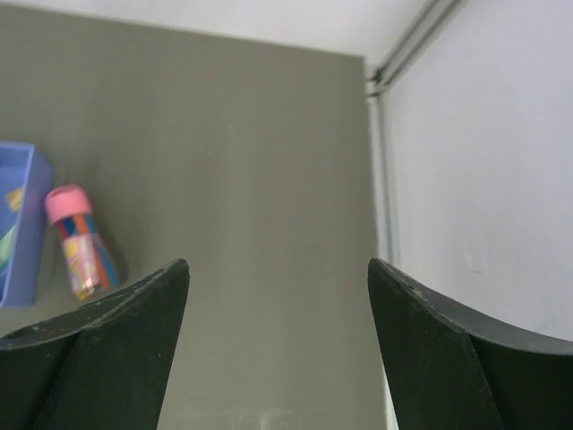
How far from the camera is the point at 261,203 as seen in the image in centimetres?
48.2

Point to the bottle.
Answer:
(80, 243)

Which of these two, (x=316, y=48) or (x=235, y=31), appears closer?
(x=235, y=31)

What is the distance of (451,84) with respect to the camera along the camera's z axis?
0.444m

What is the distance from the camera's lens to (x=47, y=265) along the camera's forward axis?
0.410m

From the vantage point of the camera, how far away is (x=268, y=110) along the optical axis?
0.514m

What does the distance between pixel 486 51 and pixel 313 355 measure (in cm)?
41.5

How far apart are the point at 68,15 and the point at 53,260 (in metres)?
0.338

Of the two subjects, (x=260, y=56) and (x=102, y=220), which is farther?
(x=260, y=56)

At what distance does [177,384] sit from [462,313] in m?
0.406

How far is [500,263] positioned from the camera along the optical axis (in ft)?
1.174

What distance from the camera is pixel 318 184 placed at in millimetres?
507

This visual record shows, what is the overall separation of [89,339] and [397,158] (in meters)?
0.550

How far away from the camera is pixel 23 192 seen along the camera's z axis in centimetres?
35.6

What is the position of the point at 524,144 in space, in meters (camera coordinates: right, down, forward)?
(0.231, -0.071, 0.337)

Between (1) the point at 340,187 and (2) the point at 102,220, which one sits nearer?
(2) the point at 102,220

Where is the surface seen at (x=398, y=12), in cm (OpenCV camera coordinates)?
(15.7, -28.6, 48.4)

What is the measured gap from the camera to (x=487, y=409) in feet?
0.213
